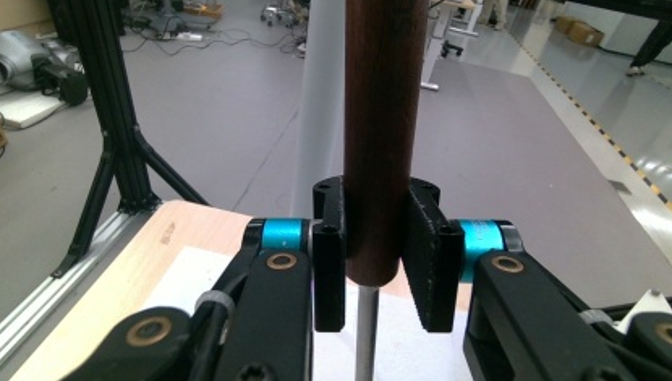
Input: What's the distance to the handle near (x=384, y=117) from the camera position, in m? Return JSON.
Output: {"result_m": 0.082}
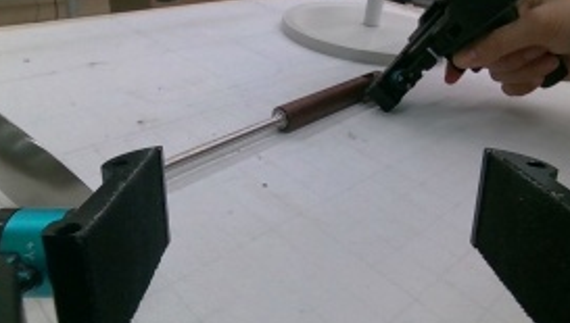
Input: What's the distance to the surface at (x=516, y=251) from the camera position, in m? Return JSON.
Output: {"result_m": 0.095}
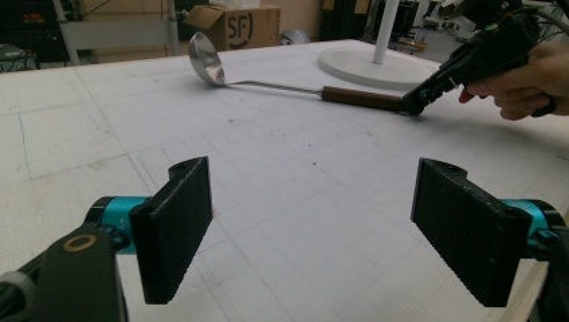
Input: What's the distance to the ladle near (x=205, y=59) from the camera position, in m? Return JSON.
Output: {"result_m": 0.378}
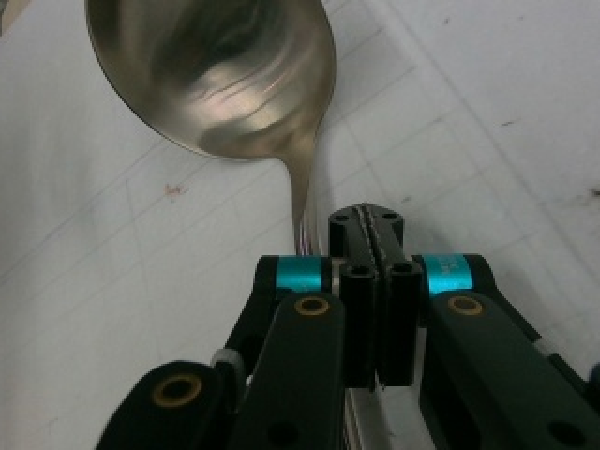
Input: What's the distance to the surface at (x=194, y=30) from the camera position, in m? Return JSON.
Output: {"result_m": 0.119}
